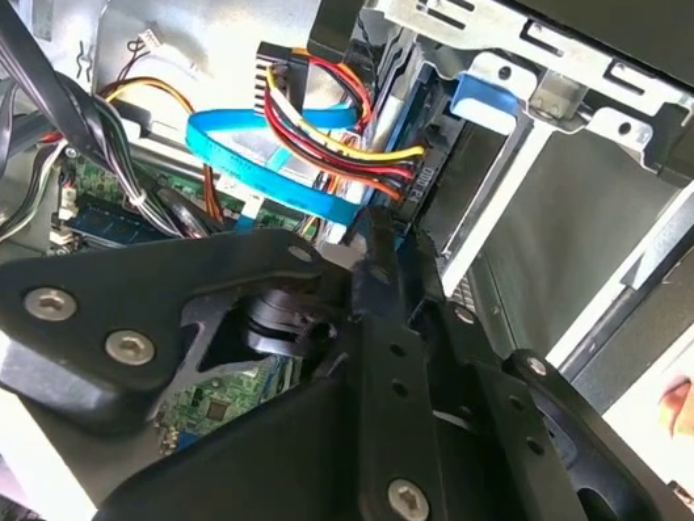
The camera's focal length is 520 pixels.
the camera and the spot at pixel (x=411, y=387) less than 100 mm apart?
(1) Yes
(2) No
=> 1
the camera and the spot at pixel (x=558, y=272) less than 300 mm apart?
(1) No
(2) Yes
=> 2
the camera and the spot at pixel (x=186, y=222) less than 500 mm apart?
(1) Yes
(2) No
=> 1
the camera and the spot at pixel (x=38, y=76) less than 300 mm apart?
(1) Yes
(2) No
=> 1
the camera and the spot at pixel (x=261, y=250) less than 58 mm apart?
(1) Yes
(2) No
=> 2
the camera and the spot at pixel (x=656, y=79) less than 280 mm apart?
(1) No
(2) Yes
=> 2
